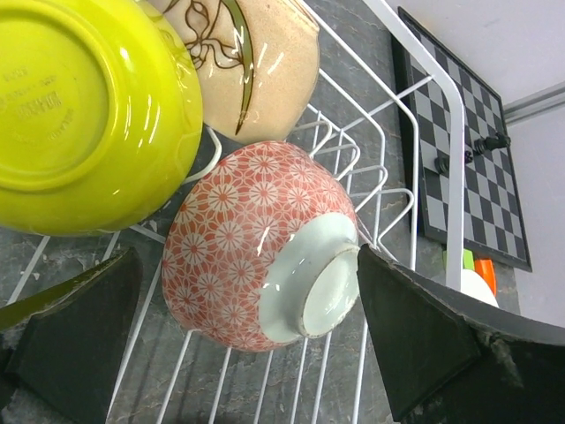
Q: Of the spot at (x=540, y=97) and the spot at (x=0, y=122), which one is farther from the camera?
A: The spot at (x=540, y=97).
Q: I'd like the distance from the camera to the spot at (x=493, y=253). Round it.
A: Around 53 cm.
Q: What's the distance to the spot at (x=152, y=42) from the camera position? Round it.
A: Around 13 cm.
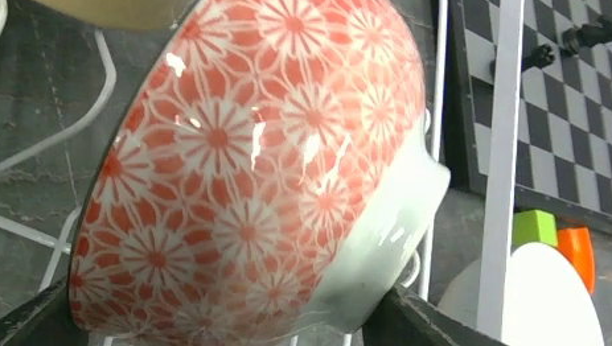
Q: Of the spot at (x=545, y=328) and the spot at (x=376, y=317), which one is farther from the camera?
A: The spot at (x=545, y=328).
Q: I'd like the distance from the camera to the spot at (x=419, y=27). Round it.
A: Around 43 cm.
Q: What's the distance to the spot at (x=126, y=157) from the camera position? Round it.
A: Around 10 cm.
